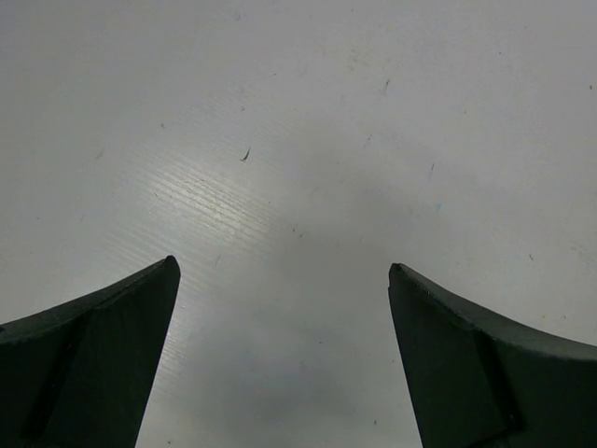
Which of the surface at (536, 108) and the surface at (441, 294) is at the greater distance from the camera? surface at (536, 108)
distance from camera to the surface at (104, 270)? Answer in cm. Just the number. 27.1
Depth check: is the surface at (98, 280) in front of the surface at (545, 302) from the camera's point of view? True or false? true
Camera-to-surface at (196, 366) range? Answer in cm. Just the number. 27.6
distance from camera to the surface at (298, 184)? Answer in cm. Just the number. 30.4
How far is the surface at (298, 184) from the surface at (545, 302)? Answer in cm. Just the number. 25.5
